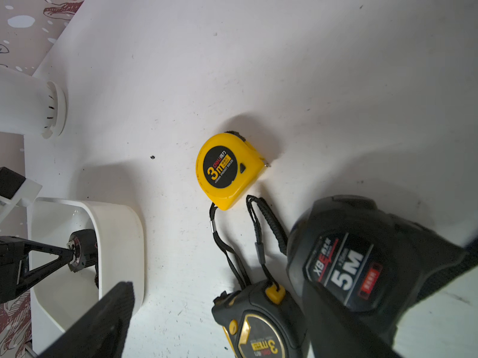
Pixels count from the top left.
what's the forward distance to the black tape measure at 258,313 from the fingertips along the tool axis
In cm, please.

About 2.8 cm along the axis.

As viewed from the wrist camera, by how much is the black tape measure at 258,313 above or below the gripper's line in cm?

6.3 cm down.

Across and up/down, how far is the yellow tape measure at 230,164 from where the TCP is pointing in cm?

Translate 1.1 cm right and 2.0 cm up.

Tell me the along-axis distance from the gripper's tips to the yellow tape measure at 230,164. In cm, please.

Approximately 9.5 cm.

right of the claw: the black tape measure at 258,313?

yes

